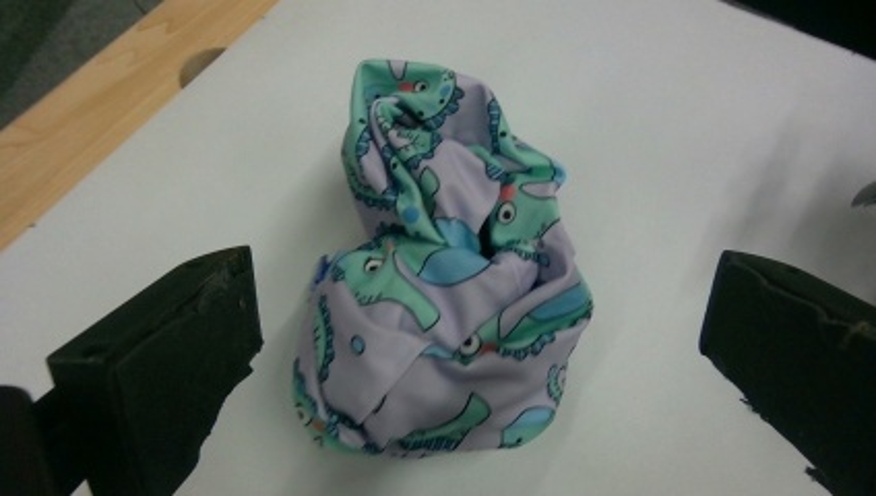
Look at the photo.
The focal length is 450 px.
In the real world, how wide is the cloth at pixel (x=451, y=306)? 3.7in
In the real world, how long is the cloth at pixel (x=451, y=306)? 5.9in
